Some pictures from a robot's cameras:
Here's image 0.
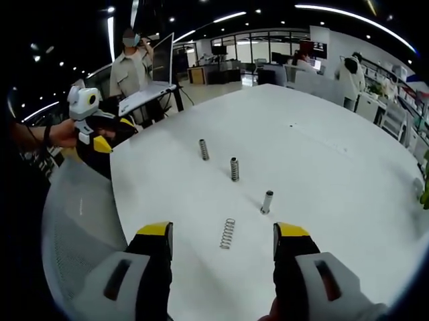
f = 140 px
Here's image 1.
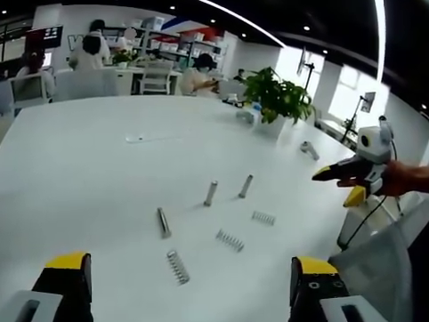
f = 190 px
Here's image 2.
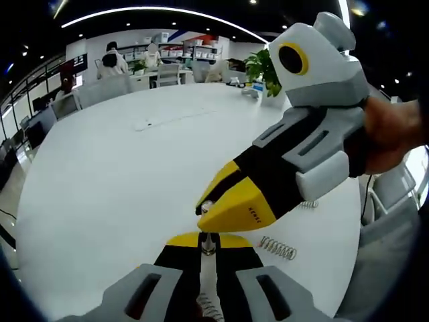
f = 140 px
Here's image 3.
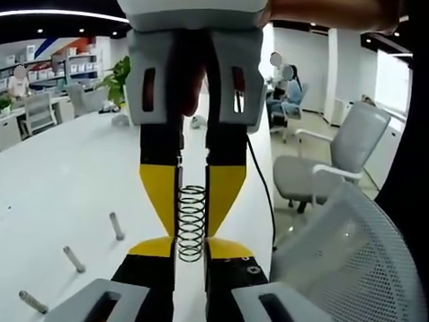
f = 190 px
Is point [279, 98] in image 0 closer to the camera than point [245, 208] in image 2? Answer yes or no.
no
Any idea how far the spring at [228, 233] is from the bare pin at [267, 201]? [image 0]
roughly 3.4 inches
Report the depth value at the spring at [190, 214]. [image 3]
roughly 4.4 inches
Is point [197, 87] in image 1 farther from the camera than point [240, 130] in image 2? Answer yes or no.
yes
